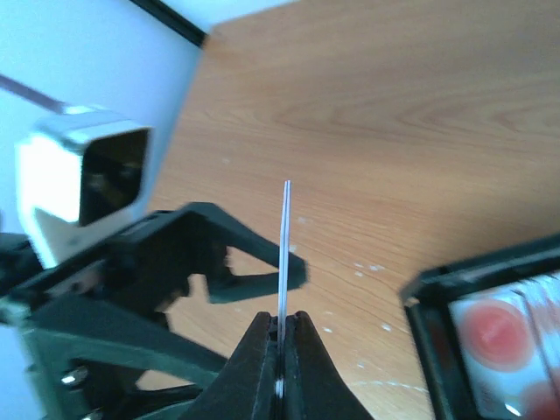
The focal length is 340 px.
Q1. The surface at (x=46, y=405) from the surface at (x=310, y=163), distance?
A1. 36.9 centimetres

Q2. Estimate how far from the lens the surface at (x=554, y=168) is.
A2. 27.3 centimetres

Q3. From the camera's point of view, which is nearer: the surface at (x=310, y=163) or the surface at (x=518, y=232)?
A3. The surface at (x=518, y=232)

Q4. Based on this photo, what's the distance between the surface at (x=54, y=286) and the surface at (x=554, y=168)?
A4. 34.9 centimetres

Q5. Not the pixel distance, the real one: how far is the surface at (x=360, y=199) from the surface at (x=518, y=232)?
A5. 15.2 centimetres

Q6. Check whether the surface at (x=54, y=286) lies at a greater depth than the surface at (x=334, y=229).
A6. No

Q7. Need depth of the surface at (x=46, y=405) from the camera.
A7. 12.8 centimetres

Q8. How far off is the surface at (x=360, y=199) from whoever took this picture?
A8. 38.5 centimetres

